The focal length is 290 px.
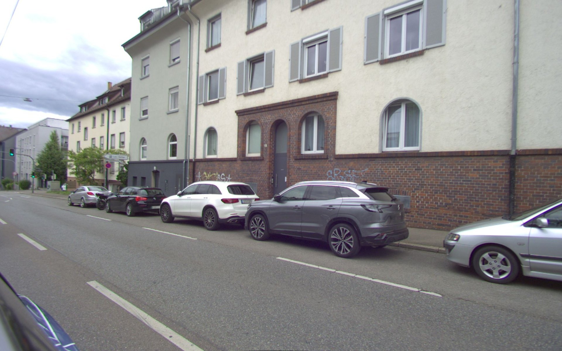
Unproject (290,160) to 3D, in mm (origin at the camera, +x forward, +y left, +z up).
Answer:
(12653, -614, 576)

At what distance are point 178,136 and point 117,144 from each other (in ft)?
61.2

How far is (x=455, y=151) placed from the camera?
8.50 m

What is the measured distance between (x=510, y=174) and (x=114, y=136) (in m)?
36.7

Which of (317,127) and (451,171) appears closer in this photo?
(451,171)

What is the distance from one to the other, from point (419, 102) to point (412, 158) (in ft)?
5.72

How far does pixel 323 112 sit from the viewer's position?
457 inches

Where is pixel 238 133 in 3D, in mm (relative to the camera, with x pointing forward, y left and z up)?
(14964, 1963, 2050)

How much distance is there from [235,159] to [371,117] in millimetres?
7263

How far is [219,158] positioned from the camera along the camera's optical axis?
16069mm

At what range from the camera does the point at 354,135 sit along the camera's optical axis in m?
10.8

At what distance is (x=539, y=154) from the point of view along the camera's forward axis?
736 cm

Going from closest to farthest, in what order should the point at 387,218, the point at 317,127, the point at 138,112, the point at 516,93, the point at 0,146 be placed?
the point at 387,218, the point at 516,93, the point at 317,127, the point at 138,112, the point at 0,146

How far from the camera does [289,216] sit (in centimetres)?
725

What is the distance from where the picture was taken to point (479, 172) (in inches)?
323

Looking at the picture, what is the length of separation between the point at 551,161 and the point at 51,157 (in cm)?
7223

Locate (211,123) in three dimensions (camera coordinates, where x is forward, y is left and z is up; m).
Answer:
(16.66, 3.74, 2.82)

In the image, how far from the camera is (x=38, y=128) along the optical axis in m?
60.4

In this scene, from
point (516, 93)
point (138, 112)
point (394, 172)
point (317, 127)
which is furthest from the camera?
point (138, 112)

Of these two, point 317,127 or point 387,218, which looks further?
point 317,127

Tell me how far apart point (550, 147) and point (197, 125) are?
15.6 metres

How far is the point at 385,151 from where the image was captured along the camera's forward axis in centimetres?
1018
